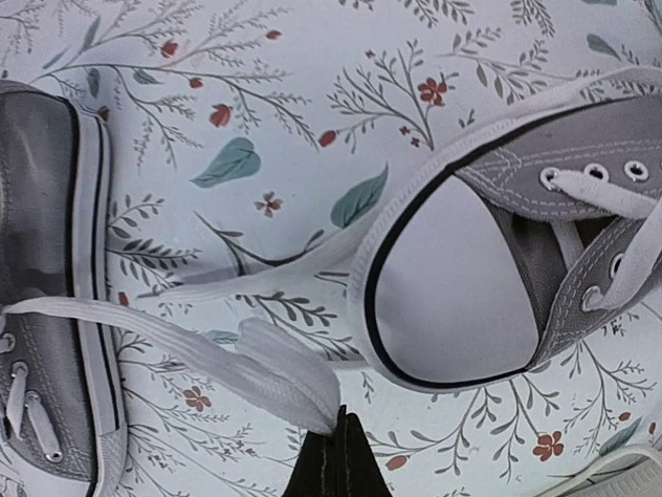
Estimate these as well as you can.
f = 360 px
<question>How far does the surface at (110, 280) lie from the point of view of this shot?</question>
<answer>6.4 inches.</answer>
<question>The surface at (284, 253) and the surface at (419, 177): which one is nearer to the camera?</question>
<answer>The surface at (419, 177).</answer>
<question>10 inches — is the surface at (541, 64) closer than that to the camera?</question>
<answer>Yes.</answer>
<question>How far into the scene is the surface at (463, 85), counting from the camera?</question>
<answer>5.5 inches.</answer>
